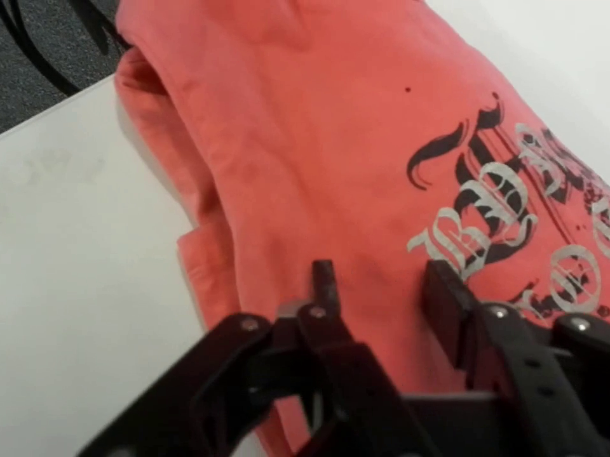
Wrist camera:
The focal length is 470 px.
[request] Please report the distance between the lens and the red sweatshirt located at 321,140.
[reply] I'd estimate 189 mm.
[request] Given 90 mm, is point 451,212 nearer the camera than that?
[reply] No
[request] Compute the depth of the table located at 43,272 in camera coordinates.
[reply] Looks like 213 mm.
